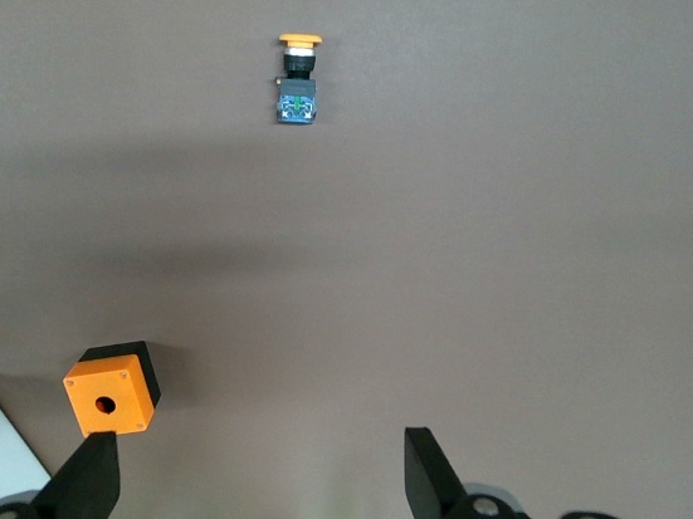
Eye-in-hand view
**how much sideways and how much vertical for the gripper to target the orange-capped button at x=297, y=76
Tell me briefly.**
Correction is 1.7 cm to the right and 19.5 cm up.

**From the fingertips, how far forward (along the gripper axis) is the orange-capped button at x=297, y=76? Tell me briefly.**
Close to 30.4 cm.

